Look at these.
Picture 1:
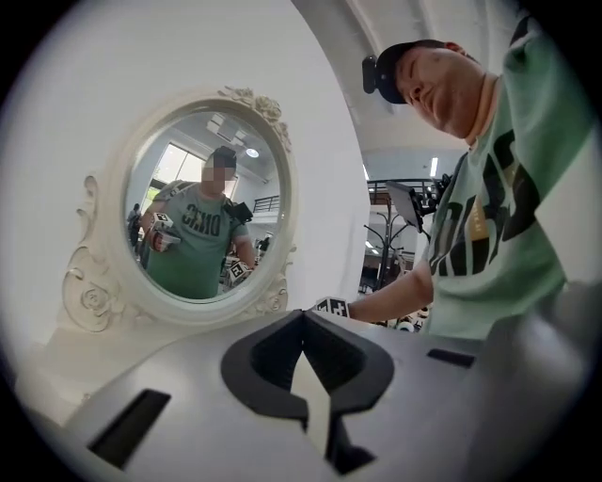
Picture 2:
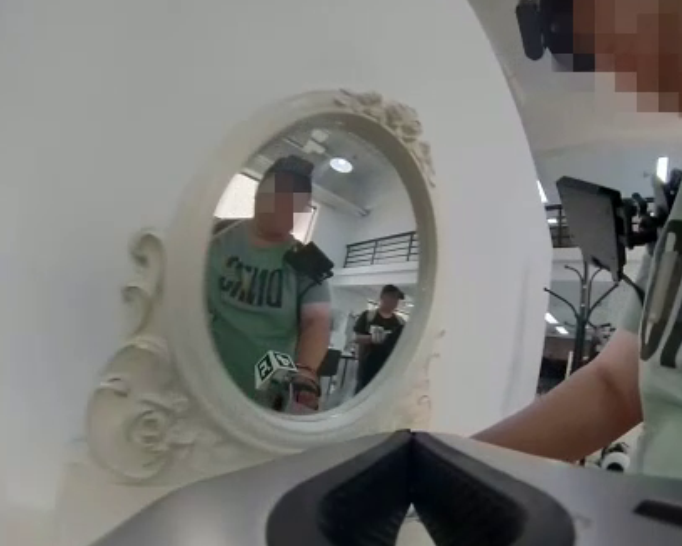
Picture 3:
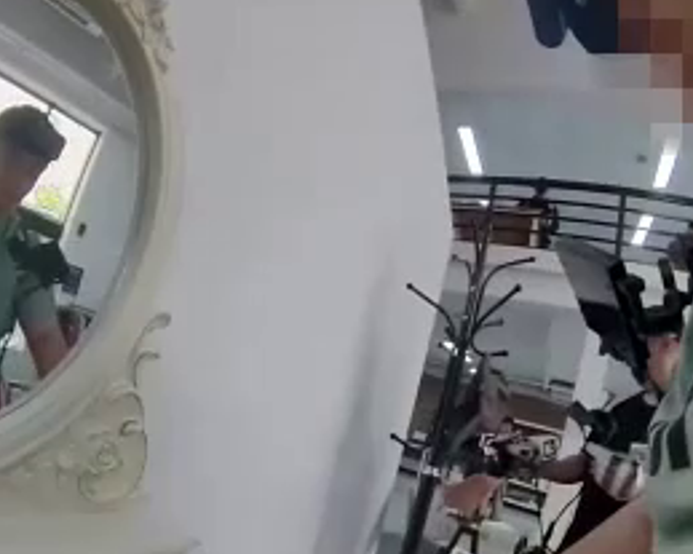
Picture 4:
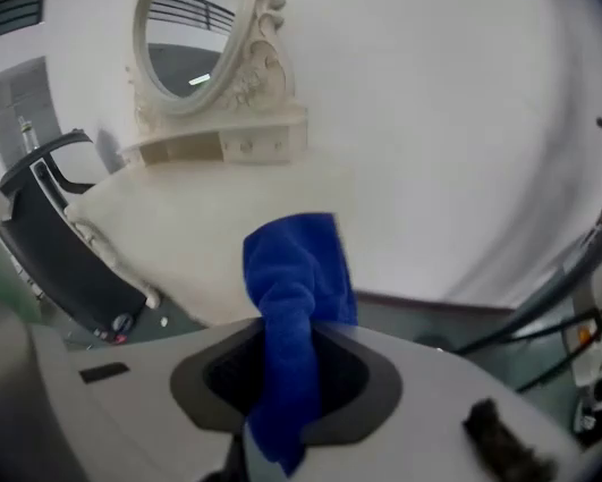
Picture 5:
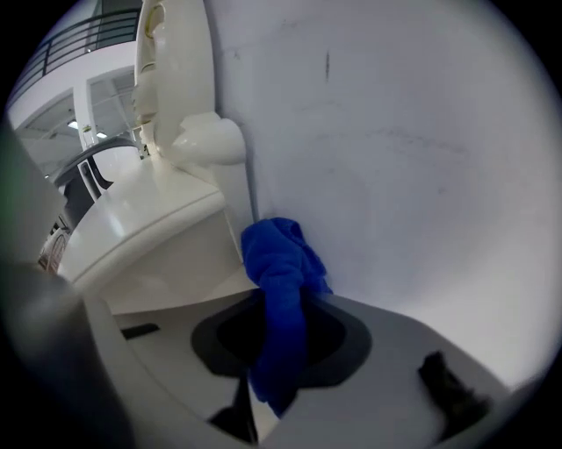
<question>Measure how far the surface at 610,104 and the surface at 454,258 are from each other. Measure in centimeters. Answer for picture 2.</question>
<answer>~541.6 cm</answer>
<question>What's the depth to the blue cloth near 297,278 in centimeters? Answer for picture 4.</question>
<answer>~10.2 cm</answer>
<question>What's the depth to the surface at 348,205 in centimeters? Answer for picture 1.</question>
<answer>~105.6 cm</answer>
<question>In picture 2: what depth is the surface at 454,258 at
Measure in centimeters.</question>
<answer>~63.4 cm</answer>
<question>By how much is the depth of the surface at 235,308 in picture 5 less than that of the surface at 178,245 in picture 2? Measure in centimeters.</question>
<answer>23.9 cm</answer>
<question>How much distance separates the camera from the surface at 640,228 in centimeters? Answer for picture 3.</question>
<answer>~365.4 cm</answer>
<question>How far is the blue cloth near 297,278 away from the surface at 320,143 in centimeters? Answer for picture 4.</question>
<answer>~38.8 cm</answer>
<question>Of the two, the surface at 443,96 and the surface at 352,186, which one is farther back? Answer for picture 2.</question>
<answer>the surface at 443,96</answer>
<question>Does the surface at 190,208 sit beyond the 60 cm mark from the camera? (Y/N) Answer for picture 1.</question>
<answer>N</answer>
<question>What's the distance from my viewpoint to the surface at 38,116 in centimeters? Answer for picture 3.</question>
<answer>~46.3 cm</answer>
